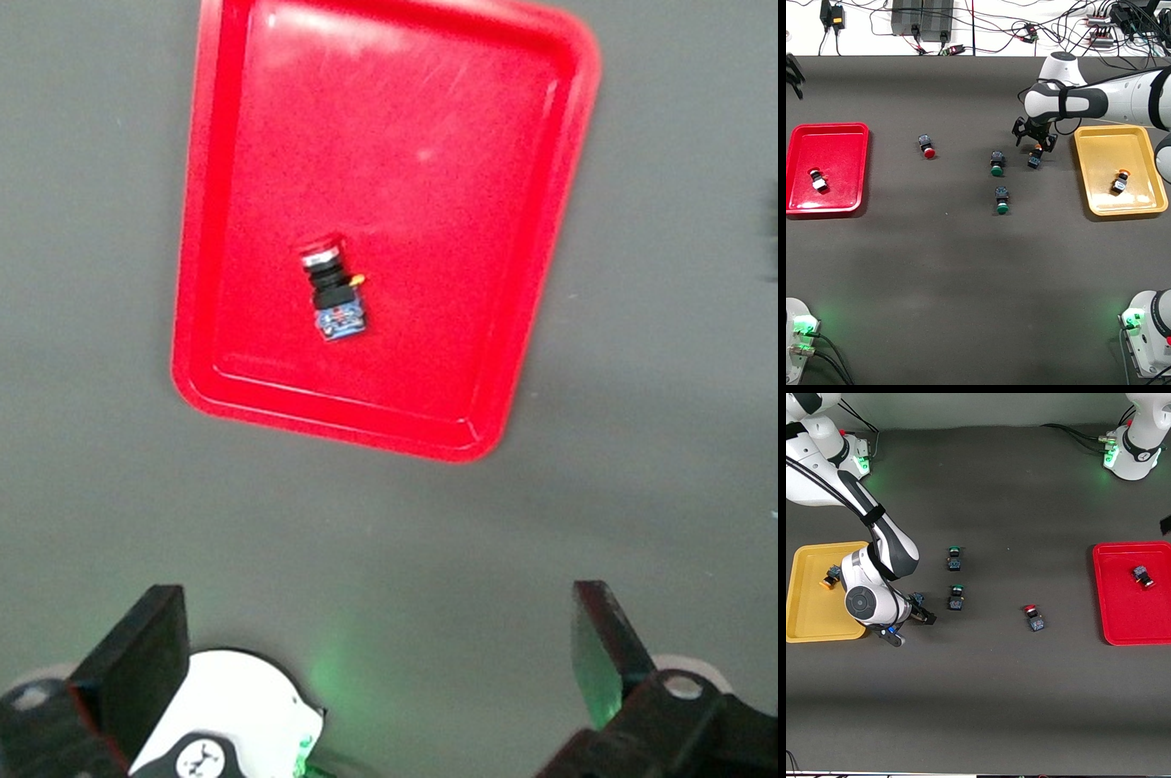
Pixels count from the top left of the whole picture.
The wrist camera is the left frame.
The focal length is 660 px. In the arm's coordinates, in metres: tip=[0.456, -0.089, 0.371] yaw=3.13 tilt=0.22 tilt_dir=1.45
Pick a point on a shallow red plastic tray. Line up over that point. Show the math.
Shallow red plastic tray: at (248, 165)
Spot straight below the gripper: (421, 309)
Gap right in the picture ≈ -0.128 m
Gap up in the picture ≈ 0.112 m
Picture right, in the arm's axes = (cos(yaw), sin(yaw)) = (cos(3.13), sin(3.13)) = (-1.000, 0.012)
Picture up, in the arm's axes = (-sin(yaw), cos(yaw)) = (-0.012, -1.000)
Move = gap right · picture right + gap up · picture up = -0.128 · (-1.000, 0.012) + 0.112 · (-0.012, -1.000) = (0.127, -0.114) m
Target = tip + move = (0.456, -0.089) + (0.127, -0.114) = (0.583, -0.203) m
Length of the move = √(0.127² + (-0.114)²) = 0.171 m
Already lined up (within 0.02 m)? 0.171 ≥ 0.02, so no
